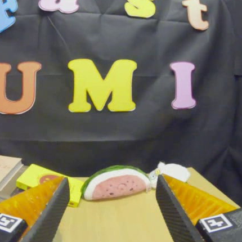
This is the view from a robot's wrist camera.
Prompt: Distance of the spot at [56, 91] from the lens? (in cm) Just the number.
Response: 88.5

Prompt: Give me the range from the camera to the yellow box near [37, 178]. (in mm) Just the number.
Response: 668

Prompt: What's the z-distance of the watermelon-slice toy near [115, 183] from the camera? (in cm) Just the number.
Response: 69.3

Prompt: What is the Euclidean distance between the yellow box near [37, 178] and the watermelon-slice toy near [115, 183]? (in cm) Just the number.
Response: 32.5

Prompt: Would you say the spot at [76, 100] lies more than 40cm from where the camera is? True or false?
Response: True

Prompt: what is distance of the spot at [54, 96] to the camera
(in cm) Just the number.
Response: 88.7

